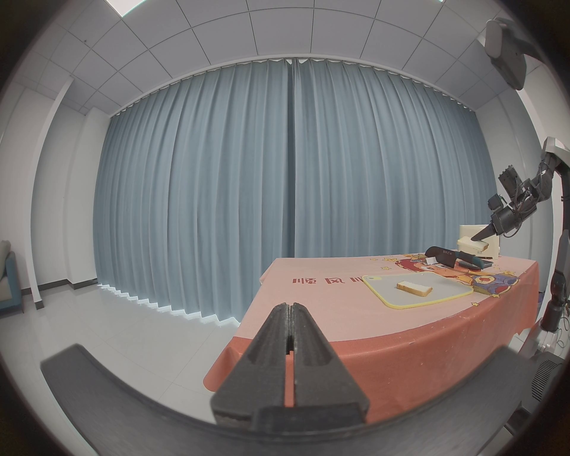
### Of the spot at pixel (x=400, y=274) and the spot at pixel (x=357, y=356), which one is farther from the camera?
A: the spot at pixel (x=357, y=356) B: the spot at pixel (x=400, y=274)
B

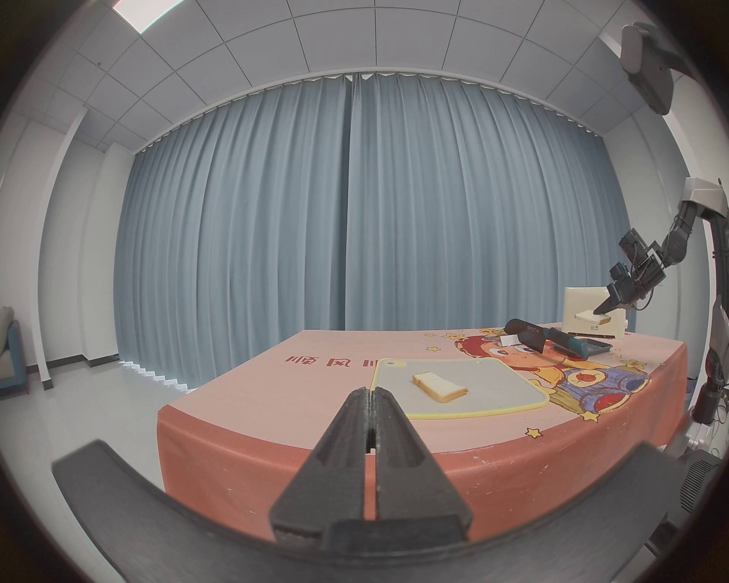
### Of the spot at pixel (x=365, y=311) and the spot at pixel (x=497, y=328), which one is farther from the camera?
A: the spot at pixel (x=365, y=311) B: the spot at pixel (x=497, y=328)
A

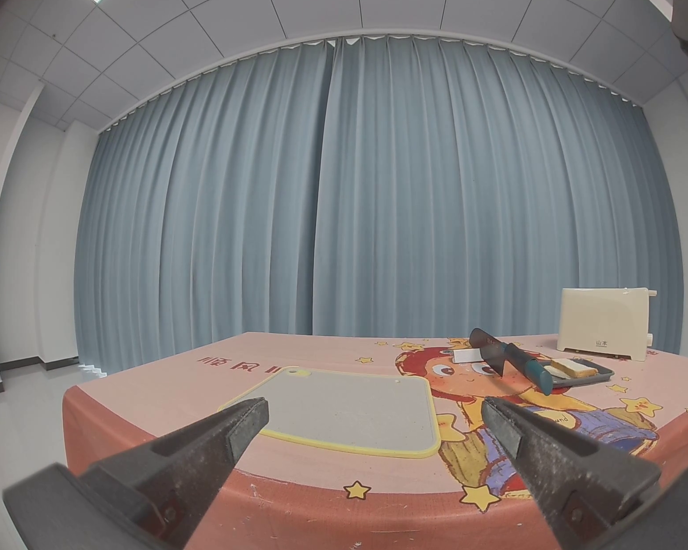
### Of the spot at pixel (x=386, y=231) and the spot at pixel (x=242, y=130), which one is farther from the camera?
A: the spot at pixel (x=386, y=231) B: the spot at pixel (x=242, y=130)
B

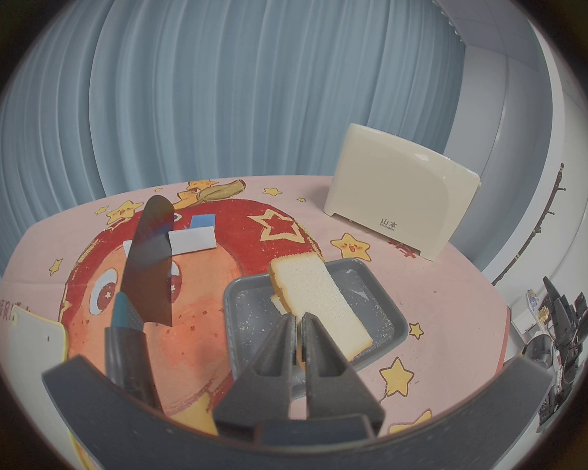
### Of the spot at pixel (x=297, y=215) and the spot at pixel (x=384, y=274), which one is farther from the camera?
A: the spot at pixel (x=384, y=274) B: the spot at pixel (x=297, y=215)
B

